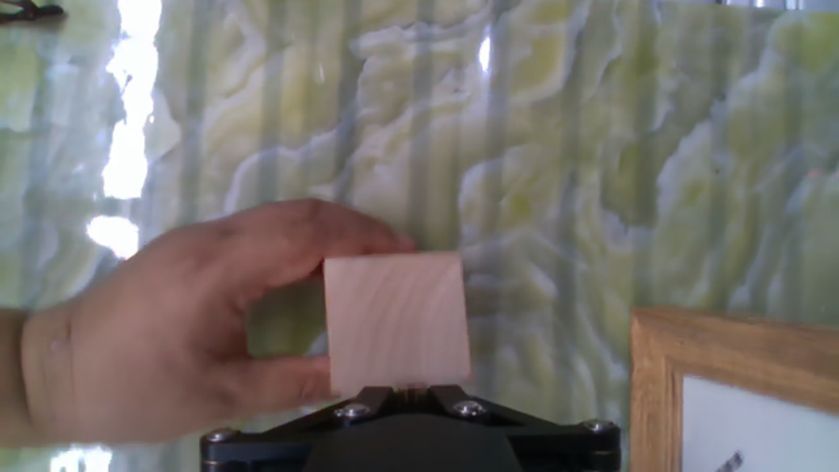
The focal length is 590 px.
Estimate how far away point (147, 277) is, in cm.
21.8
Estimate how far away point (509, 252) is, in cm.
31.2
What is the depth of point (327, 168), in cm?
31.4
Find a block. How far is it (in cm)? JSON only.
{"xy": [395, 294], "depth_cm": 19.3}
